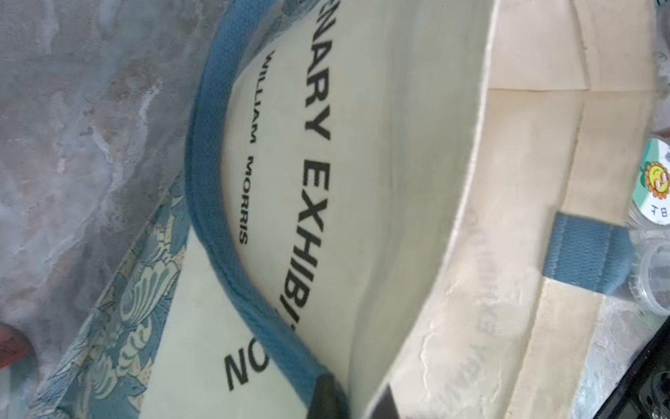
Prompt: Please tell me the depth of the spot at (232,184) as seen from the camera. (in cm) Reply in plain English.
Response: Around 14.7 centimetres.

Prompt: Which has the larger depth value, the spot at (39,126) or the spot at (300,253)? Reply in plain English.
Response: the spot at (39,126)

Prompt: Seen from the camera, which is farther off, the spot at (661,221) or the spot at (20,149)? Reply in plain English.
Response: The spot at (661,221), I'd say.

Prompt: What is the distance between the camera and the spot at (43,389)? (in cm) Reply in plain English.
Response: Its depth is about 26.0 centimetres.

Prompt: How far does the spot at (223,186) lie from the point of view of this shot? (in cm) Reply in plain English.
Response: About 15.2 centimetres.

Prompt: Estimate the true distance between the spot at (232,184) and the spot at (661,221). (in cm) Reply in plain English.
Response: Just about 37.7 centimetres.

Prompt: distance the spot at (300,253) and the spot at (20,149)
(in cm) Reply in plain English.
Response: approx 27.8 centimetres

